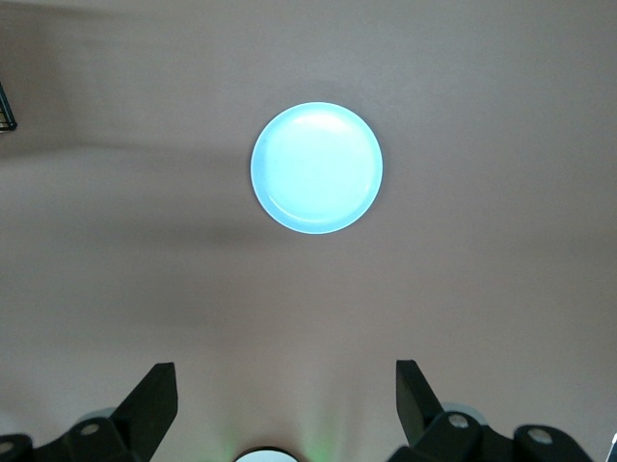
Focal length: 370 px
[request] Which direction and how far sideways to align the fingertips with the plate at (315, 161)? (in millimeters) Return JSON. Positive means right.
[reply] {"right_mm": 21}
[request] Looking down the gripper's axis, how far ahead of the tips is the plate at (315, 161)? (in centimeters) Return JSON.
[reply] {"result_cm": 38.1}
